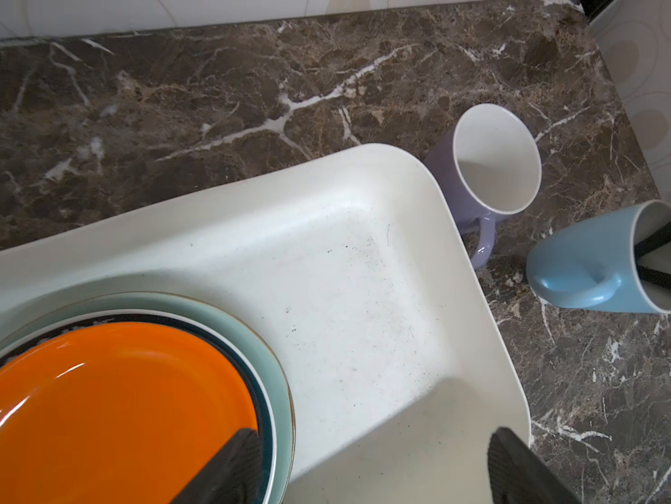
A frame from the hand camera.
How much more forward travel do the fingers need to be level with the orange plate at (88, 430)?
About 6.1 centimetres, forward only.
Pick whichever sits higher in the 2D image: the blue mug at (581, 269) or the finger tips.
In the 2D image, the blue mug at (581, 269) appears higher than the finger tips.
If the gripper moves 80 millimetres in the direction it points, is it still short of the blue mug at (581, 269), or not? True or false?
true
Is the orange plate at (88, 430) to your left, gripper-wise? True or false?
true
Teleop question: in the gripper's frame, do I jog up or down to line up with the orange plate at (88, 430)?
Shift down.
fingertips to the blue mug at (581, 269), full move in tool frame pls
You'd move 18.4 centimetres to the right, 2.9 centimetres down and 17.4 centimetres forward.
